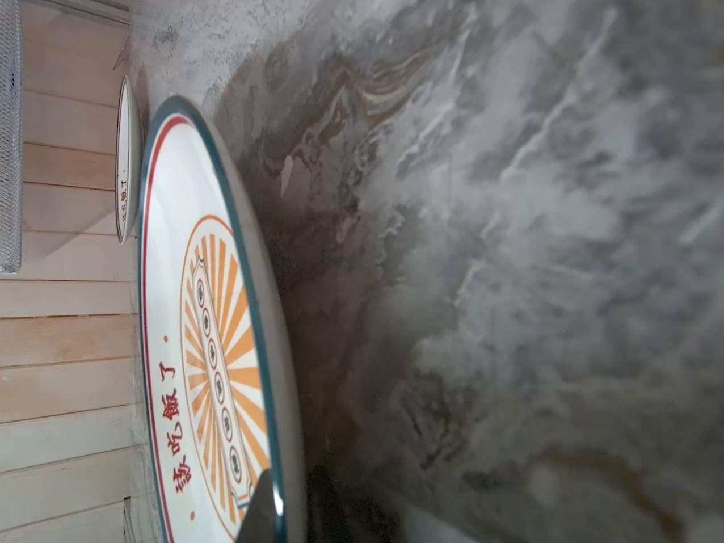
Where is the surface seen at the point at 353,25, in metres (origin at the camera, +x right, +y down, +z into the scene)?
(-0.003, -0.058, 0.098)

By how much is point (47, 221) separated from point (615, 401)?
0.664 meters

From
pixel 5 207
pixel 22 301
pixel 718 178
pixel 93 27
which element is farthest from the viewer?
pixel 93 27

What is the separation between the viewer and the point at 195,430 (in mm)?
172

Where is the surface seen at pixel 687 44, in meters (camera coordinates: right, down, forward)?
(0.036, -0.024, 0.051)

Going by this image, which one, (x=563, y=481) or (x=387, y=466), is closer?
(x=563, y=481)

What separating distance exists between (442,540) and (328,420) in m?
0.039

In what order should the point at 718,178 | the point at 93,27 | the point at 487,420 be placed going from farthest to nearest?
1. the point at 93,27
2. the point at 487,420
3. the point at 718,178

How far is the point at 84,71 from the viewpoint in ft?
1.714

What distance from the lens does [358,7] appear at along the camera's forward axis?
96mm

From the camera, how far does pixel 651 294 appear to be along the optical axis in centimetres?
5.3

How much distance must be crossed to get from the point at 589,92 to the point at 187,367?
0.597 feet

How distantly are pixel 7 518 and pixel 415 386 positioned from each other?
69.5 cm

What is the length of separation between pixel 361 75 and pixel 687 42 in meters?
0.061

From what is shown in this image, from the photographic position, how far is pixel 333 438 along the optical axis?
10.4cm

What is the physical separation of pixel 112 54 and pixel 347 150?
2.199 feet

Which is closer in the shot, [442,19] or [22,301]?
[442,19]

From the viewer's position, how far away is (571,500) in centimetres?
5.9

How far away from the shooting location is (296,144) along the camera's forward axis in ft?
0.393

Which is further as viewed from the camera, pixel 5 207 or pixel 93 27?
pixel 93 27

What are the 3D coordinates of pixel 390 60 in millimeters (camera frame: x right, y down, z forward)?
(5, -44, 87)

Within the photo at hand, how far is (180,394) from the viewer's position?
0.186m

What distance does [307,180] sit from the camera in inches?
4.50
